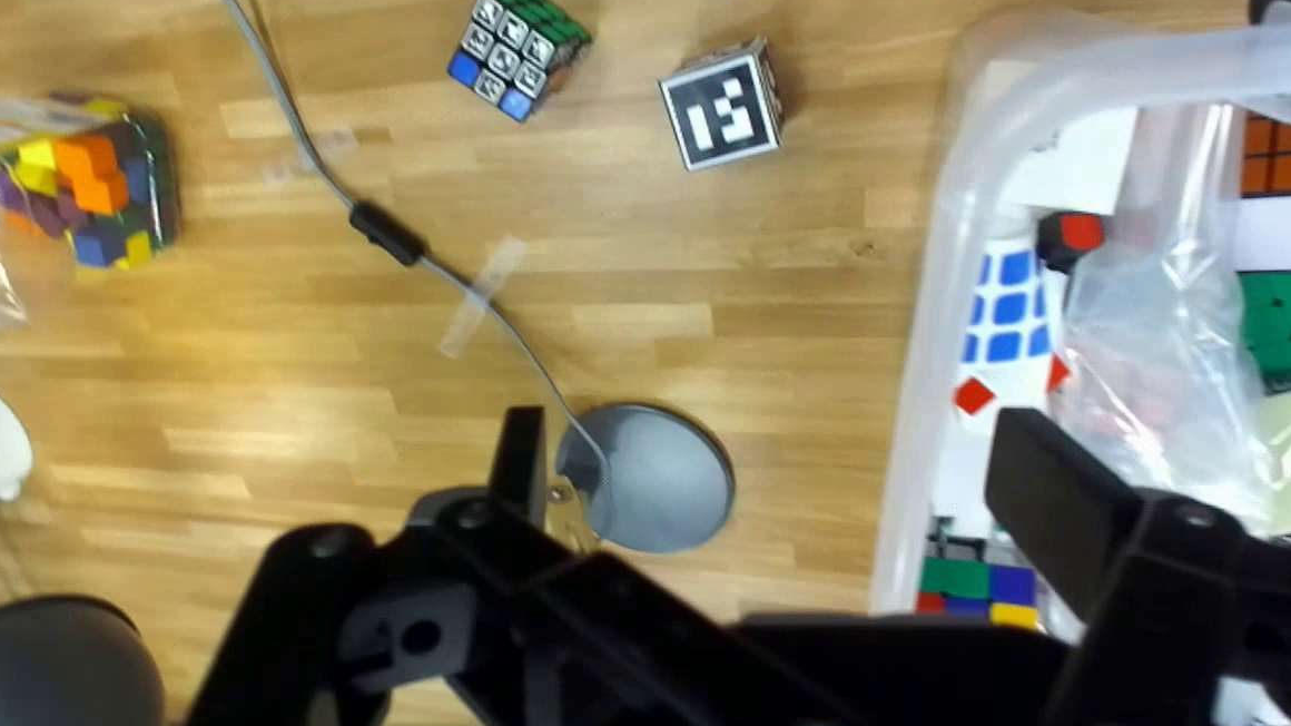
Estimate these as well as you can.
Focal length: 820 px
(1) Do you think the black-and-white tagged cube seen at (720,90) is narrow enough for the gripper fingers if they open to 10 cm? True or false?
Solution: True.
(2) Given that the green-faced cube seen at (522,48) won't move, must the black-and-white tagged cube seen at (720,90) go left or right to reach it?
Solution: Left.
